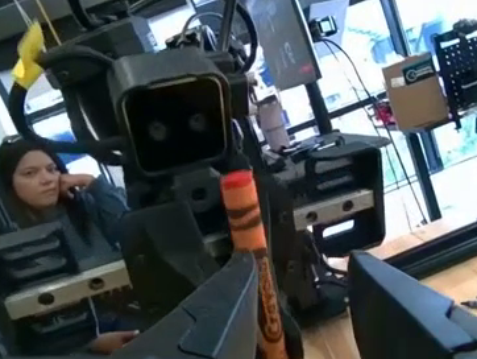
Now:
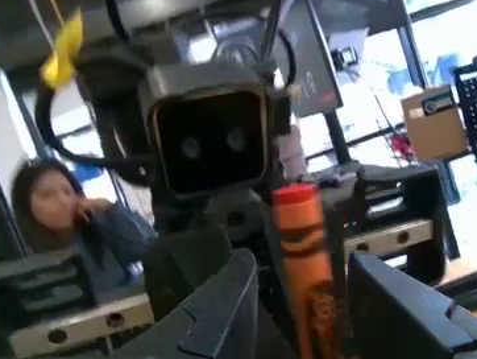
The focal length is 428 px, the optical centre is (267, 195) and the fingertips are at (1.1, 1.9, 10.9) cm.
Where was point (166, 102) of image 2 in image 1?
[133, 91]
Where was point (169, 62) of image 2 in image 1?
[133, 54]
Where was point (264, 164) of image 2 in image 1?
[224, 143]
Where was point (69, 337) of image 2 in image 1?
[56, 299]
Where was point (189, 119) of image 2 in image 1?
[154, 105]
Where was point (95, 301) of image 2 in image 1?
[78, 268]
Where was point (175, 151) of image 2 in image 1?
[144, 133]
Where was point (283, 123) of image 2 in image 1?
[243, 106]
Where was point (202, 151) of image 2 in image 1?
[167, 133]
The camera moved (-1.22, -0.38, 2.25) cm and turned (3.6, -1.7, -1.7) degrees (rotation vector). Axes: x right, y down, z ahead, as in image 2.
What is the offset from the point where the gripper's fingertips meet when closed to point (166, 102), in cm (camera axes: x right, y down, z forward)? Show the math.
Match in image 1: (133, 91)
Lens distortion: too large to triangulate
Depth by eye ~ 15.8 cm
Right of the camera = (x - centre x) * depth / focal length = (166 - 267) * 15.8 / 428 = -3.7 cm
Down from the camera = (y - centre y) * depth / focal length = (102 - 195) * 15.8 / 428 = -3.4 cm
From the fingertips = (right, down, depth) - fingertips = (-3.7, -3.4, 15.8) - (1.1, 1.9, 10.9) = (-4.8, -5.3, 4.9) cm
If I closed now, would that point be between the fingertips? no
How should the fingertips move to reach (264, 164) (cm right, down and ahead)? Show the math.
Match in image 1: (224, 143)
Lens distortion: small
Without the rotation = (224, 143) rotated by (-3.6, 1.7, 1.7) degrees = (238, 169)
Disparity in x = 238 - 264 = -26 px
Pixels from centre = 238 - 267 = -29 px
Depth = (focal length * move right - pixels from centre * move ahead) / disparity = (428 * (-1.22) - (-29) * 2.25) / (-26) = (-522.16 - (-65.25)) / (-26) = -456.91 / (-26) = 17.6 cm
Right of the camera = (x - centre x) * depth / focal length = (264 - 267) * 17.6 / 428 = -0.1 cm
Down from the camera = (y - centre y) * depth / focal length = (164 - 195) * 17.6 / 428 = -1.3 cm
From the fingertips = (right, down, depth) - fingertips = (-0.1, -1.3, 17.6) - (1.1, 1.9, 10.9) = (-1.2, -3.2, 6.7) cm
If I closed now, would that point be between the fingertips? no
